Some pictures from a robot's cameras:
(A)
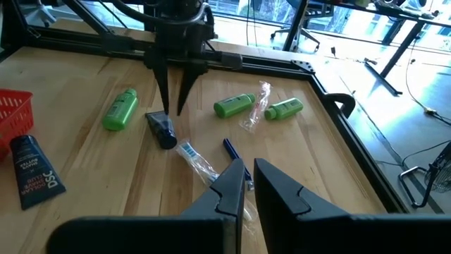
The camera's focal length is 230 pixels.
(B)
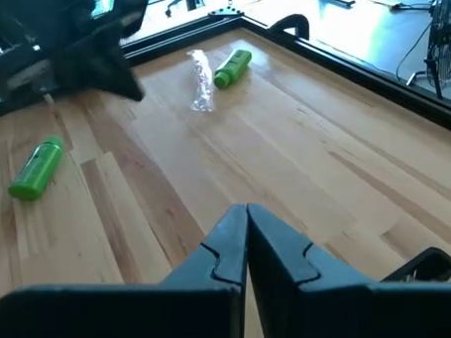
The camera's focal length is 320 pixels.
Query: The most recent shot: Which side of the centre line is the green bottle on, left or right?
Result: left
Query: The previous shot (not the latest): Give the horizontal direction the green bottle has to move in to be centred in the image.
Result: right
